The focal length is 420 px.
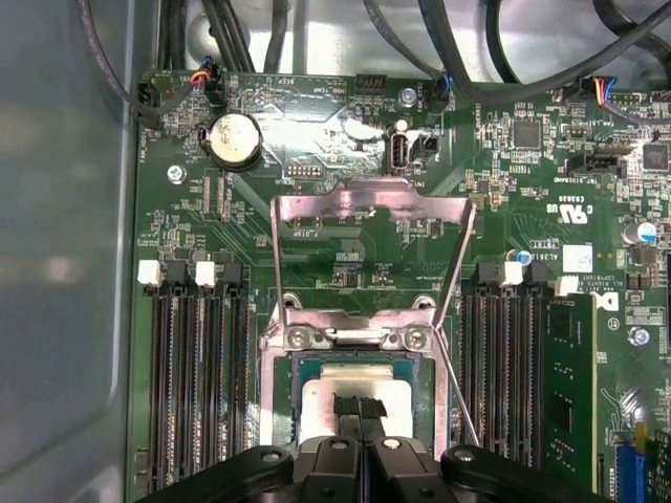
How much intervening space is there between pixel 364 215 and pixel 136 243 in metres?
0.094

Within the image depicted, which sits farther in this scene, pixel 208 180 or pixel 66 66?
pixel 208 180

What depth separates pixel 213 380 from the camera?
0.546 ft

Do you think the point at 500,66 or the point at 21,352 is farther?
the point at 500,66

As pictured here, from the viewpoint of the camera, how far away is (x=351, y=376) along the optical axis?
164 millimetres

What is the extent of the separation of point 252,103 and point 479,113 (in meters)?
0.098

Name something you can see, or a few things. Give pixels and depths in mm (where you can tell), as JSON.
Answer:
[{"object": "round coin battery", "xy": [236, 139], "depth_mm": 167}, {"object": "thin wire lever", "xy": [461, 402]}, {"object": "cpu", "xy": [320, 410], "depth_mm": 161}, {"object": "metal load plate", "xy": [372, 202], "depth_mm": 120}, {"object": "motherboard", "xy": [263, 210]}]

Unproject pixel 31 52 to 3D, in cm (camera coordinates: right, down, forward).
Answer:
(-8.0, -5.4, 10.9)

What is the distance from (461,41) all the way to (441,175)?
0.230 feet

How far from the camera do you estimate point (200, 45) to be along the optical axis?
189 mm

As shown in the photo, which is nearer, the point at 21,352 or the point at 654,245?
the point at 21,352

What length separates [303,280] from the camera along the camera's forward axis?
0.564 ft

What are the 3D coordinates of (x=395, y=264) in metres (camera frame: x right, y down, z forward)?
(0.026, 0.003, 0.174)

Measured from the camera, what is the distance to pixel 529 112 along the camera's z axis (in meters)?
0.180

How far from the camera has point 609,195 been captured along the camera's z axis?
0.180 m

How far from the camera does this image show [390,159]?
0.165 metres

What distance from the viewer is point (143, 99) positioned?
164mm

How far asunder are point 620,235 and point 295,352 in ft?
0.488
